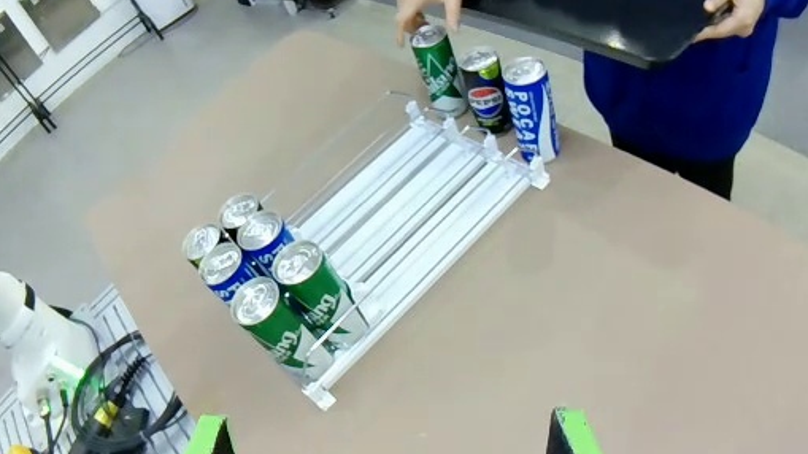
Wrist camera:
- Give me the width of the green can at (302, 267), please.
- about 48 millimetres
